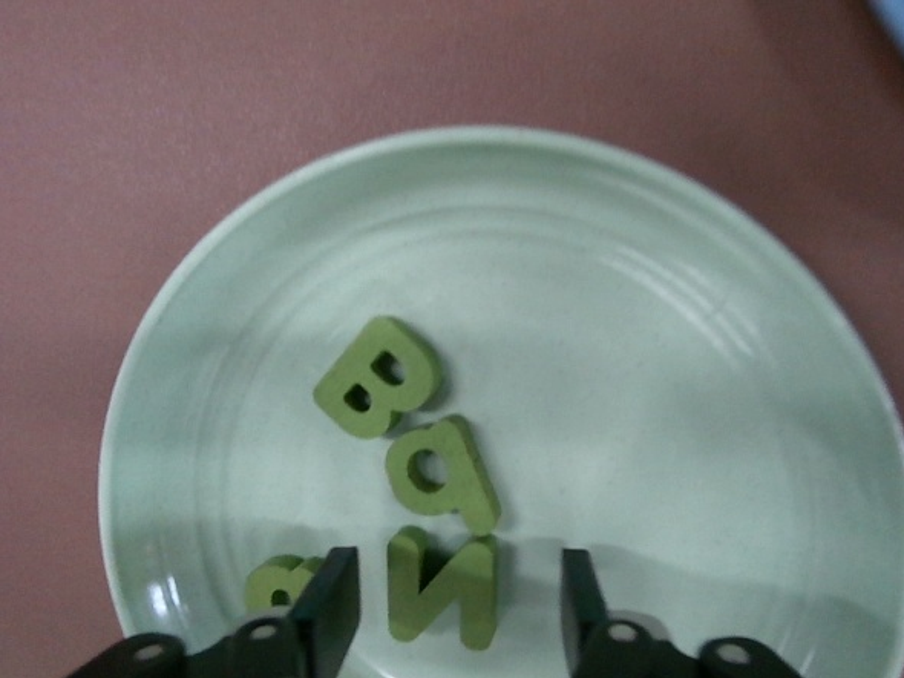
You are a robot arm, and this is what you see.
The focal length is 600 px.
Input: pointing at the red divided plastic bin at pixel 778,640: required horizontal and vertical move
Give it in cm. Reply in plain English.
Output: I don't see any red divided plastic bin in this image.
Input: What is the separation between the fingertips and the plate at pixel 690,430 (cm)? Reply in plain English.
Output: Distance is 7.8 cm.
